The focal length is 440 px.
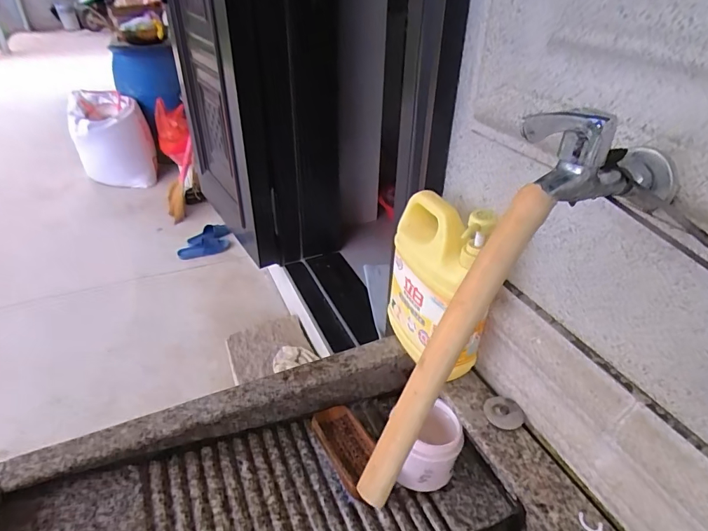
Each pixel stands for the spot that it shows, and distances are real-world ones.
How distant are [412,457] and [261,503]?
185mm

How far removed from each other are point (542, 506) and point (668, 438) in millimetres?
156

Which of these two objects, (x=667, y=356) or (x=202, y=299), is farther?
(x=202, y=299)

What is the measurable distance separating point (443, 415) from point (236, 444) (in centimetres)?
27.8

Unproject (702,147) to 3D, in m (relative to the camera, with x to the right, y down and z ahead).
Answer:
(0.227, -0.077, 0.288)

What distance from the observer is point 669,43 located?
0.291m

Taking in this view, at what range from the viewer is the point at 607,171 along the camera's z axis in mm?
306

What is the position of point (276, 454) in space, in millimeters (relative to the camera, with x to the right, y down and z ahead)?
(-101, 246, 576)

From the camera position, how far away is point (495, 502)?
0.565 metres

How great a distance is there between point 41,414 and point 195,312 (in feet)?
1.966

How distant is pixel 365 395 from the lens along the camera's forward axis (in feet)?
2.199

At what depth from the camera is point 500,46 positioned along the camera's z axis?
1.371 ft

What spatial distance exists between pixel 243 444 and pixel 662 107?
56.7cm

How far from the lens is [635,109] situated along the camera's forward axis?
0.324m

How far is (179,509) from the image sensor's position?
498mm

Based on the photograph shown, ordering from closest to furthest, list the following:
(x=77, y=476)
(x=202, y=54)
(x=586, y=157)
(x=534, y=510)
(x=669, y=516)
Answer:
(x=586, y=157) → (x=669, y=516) → (x=534, y=510) → (x=77, y=476) → (x=202, y=54)

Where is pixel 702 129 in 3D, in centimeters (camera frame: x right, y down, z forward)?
(22.7, -8.9, 28.9)

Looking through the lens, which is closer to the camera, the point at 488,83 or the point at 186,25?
the point at 488,83

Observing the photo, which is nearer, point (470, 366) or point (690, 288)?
point (690, 288)

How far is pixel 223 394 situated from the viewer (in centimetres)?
56.2

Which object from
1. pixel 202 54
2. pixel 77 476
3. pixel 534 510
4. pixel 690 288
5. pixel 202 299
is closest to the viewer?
pixel 690 288

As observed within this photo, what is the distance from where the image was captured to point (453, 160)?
567 mm

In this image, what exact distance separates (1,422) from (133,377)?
0.378 metres
